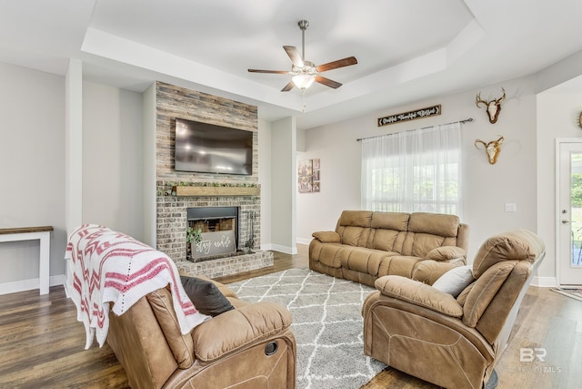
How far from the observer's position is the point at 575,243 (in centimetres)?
400

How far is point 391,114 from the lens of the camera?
5531 millimetres

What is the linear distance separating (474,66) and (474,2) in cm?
135

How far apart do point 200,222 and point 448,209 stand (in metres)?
4.03

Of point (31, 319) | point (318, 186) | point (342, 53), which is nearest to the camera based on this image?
point (31, 319)

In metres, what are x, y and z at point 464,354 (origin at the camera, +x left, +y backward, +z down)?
(-1.00, -1.70, 0.93)

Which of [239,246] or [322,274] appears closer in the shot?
[322,274]

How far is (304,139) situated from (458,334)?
19.7 ft

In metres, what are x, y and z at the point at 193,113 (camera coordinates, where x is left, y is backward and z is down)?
(1.54, -4.63, -1.27)

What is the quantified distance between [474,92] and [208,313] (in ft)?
16.1

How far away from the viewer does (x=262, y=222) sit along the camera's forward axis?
6.37 meters

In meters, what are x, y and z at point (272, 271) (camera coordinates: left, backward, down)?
(0.29, -4.65, 1.22)

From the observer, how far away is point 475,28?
316 cm

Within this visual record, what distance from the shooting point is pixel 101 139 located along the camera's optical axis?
14.2 ft

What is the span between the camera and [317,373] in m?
2.03

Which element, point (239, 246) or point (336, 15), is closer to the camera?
point (336, 15)

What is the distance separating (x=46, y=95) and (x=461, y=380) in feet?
17.5

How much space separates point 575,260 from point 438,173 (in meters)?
2.07

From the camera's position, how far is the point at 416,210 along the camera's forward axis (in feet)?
16.6

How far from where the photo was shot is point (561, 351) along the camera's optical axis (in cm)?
237

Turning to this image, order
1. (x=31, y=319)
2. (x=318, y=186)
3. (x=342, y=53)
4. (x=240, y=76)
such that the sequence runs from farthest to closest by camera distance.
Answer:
1. (x=318, y=186)
2. (x=240, y=76)
3. (x=342, y=53)
4. (x=31, y=319)

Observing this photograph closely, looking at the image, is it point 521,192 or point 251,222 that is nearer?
point 521,192

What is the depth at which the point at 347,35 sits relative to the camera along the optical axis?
3.53 meters
